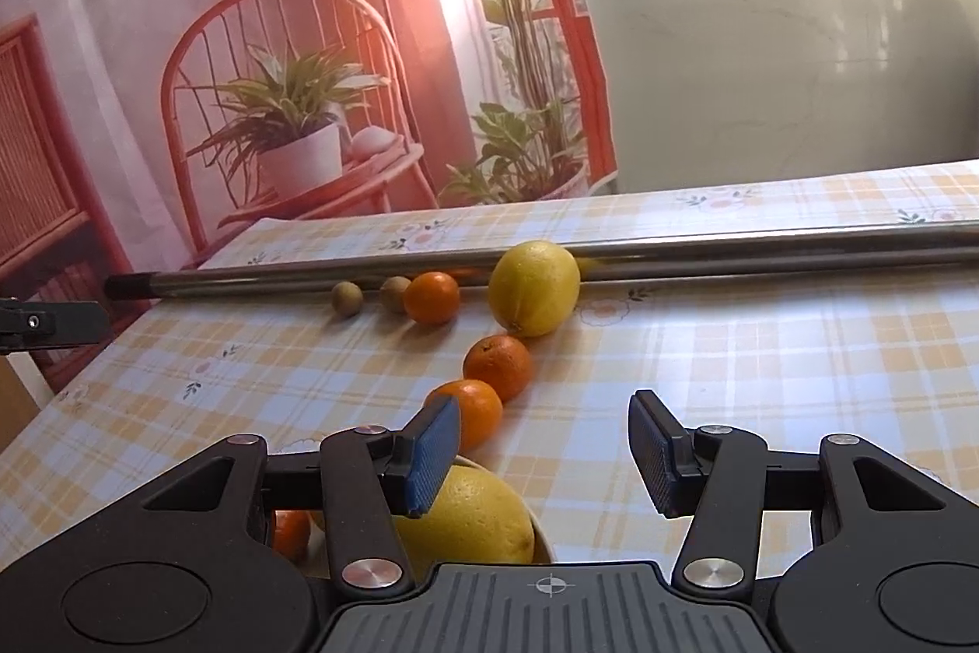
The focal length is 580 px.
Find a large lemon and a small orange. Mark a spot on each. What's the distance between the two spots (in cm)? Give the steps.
Large lemon: at (533, 282), depth: about 33.5 cm
Small orange: at (499, 360), depth: about 30.5 cm
Difference across the image: about 4.4 cm
Depth difference = 33.5 - 30.5 = 3.0 cm
Distance = sqrt(difference across the image^2 + depth difference^2) = sqrt(4.4^2 + 3.0^2) = 5.3 cm
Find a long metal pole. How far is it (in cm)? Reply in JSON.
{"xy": [849, 247], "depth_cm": 32.9}
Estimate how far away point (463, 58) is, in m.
1.00
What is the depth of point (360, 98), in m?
0.88
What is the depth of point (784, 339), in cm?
30.4
